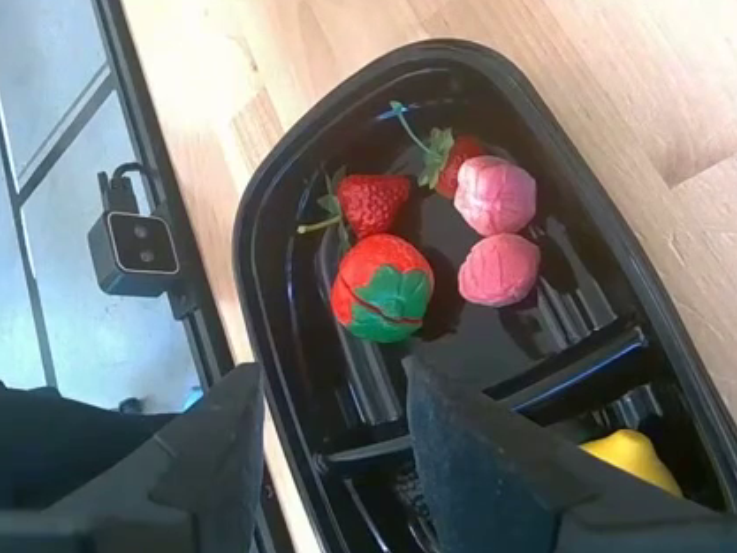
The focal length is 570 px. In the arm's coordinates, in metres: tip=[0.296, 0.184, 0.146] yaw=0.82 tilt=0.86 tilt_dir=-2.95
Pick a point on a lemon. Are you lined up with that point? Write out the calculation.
Lemon: pixel (631, 454)
Going straight down, the gripper lands at: (559, 376)
Offset right in the picture ≈ 0.020 m
Offset up in the picture ≈ -0.025 m
Picture right, in the arm's axes = (cos(yaw), sin(yaw)) = (cos(0.82), sin(0.82)) = (0.682, 0.731)
Picture up, in the arm's axes = (-sin(yaw), cos(yaw)) = (-0.731, 0.682)
Move = offset right * picture right + offset up * picture up = 0.020 * (0.682, 0.731) + (-0.025) * (-0.731, 0.682) = (0.032, -0.002) m
New position = tip + move = (0.296, 0.184) + (0.032, -0.002) = (0.328, 0.182) m
Distance to move = sqrt(0.032^2 + (-0.002)^2) = 0.032 m
Lined up (within 0.02 m)? 0.032 >= 0.02, so no
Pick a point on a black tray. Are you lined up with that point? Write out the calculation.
Black tray: pixel (296, 242)
Going straight down, the gripper lands at: (559, 376)
Offset right in the picture ≈ -0.125 m
Offset up in the picture ≈ 0.064 m
Picture right, in the arm's axes = (cos(yaw), sin(yaw)) = (cos(0.82), sin(0.82)) = (0.682, 0.731)
Picture up, in the arm's axes = (-sin(yaw), cos(yaw)) = (-0.731, 0.682)
Move = offset right * picture right + offset up * picture up = -0.125 * (0.682, 0.731) + 0.064 * (-0.731, 0.682) = (-0.132, -0.048) m
New position = tip + move = (0.296, 0.184) + (-0.132, -0.048) = (0.164, 0.136) m
Distance to move = sqrt((-0.132)^2 + (-0.048)^2) = 0.140 m
Lined up (within 0.02 m)? 0.140 >= 0.02, so no
